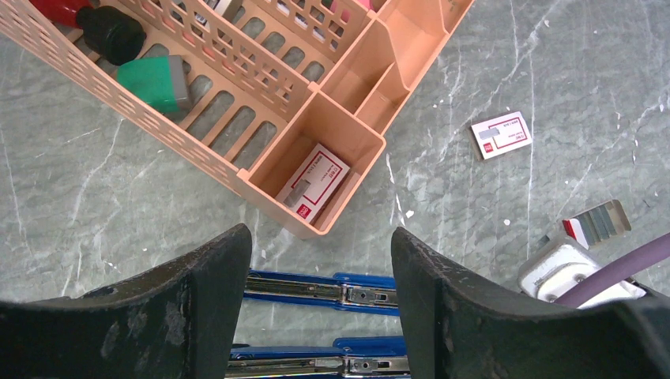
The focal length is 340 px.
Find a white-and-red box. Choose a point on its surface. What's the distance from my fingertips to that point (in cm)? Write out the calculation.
Where the fingertips would meet: at (320, 231), depth ≈ 14.9 cm
White-and-red box: at (310, 187), depth ≈ 30.1 cm
Forward = object depth - fingertip depth = 30.1 - 14.9 = 15.2 cm
Right of the fingertips ≈ -1.4 cm
Down from the fingertips ≈ -2.1 cm
Straight-line distance = √(forward² + right² + down²) = √(15.2² + (-1.4)² + (-2.1)²) = 15.4 cm
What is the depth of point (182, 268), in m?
0.093
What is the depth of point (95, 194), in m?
0.276
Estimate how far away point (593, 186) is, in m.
0.397
